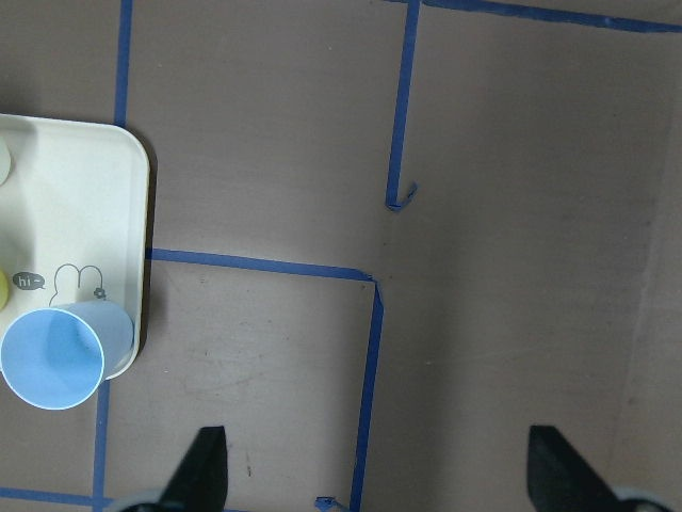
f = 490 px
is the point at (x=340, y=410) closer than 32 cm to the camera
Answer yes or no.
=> no
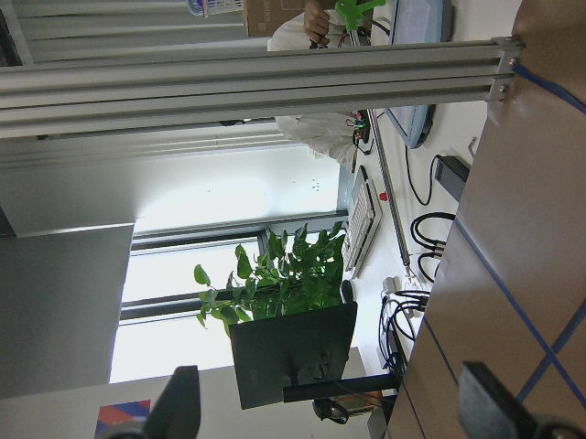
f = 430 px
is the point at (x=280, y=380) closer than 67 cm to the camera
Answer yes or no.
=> no
